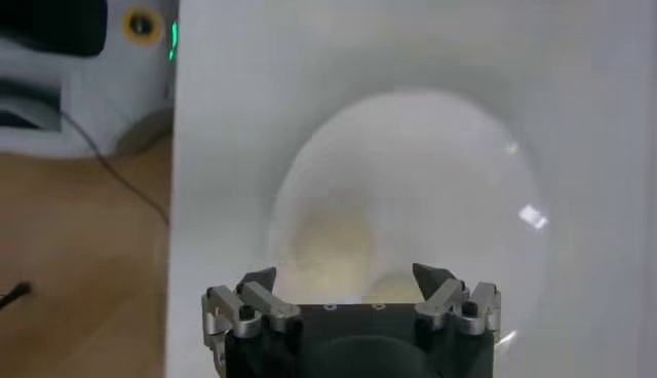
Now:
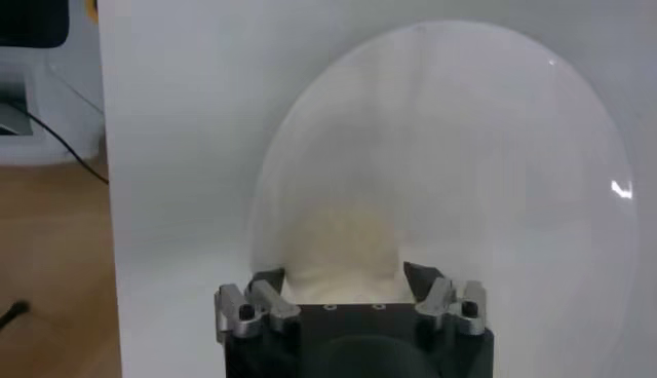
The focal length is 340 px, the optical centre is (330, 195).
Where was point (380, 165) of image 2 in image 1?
[363, 187]
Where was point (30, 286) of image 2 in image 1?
[35, 268]
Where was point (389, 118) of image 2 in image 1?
[372, 154]
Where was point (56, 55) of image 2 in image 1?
[92, 66]
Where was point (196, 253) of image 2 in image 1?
[228, 238]
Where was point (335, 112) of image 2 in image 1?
[334, 148]
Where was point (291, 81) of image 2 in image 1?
[305, 123]
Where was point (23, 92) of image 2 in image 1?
[57, 94]
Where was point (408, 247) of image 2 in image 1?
[379, 247]
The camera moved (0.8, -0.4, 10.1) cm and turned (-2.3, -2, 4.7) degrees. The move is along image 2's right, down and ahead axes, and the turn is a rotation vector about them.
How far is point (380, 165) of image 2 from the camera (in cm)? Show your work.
In image 1: (363, 187)
Lens distortion: small
With the camera's turn undone = (363, 187) rotated by (2.3, 2, -4.7) degrees = (374, 170)
Parallax in x = 374 - 380 = -6 px, too small to triangulate
Estimated depth ≈ 24.9 cm
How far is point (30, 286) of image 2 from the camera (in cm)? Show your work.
In image 1: (35, 268)
Lens distortion: small
With the camera's turn undone = (35, 268) rotated by (2.3, 2, -4.7) degrees = (64, 274)
Parallax in x = 64 - 30 = 34 px
Pixels from centre = 64 - 330 = -266 px
Depth = (focal length × move right - pixels from centre × move ahead) / parallax = (340 × 0.8 - (-266) × 10.1) / 34 = (272 - (-2686.6)) / 34 = 2958.6 / 34 = 87.0 cm
